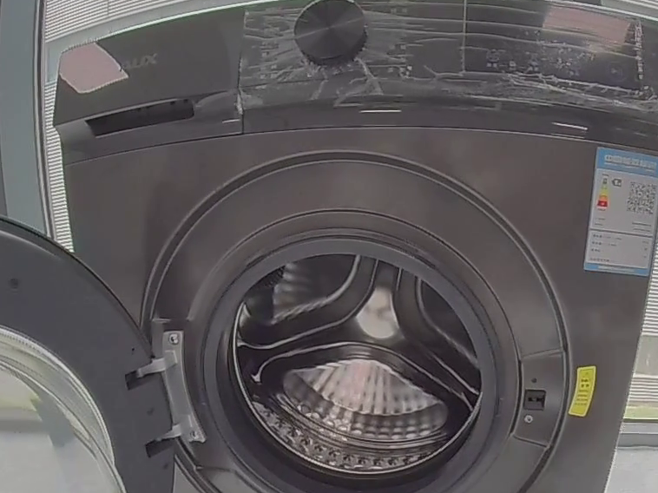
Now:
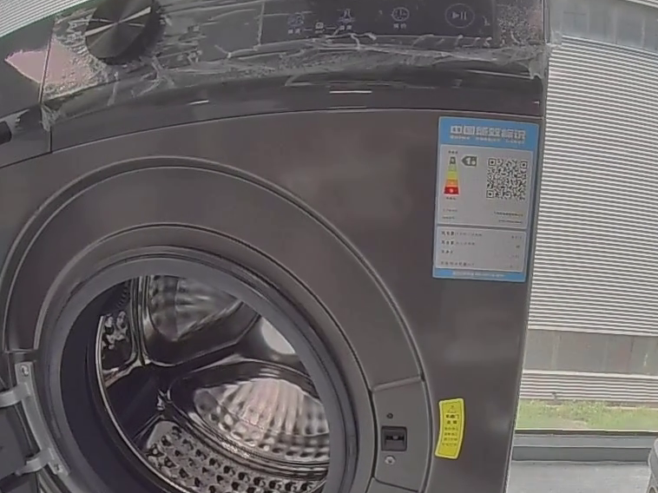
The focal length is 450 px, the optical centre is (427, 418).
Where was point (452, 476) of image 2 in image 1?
[576, 434]
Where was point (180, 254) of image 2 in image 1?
[369, 237]
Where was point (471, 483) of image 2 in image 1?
[590, 442]
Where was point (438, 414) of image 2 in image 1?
[575, 379]
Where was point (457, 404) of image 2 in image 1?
[591, 371]
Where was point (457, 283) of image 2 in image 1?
[600, 275]
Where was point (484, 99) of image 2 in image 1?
[631, 137]
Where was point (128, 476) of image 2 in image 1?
[258, 444]
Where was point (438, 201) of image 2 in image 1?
[592, 211]
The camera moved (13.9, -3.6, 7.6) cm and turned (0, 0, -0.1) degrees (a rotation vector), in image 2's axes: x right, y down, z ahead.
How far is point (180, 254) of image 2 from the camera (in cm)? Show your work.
Same point in image 1: (369, 237)
Lens distortion: too large to triangulate
Estimated depth ~ 31.0 cm
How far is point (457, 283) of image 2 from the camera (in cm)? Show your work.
Same point in image 1: (600, 275)
Lens distortion: too large to triangulate
Estimated depth ~ 31.4 cm
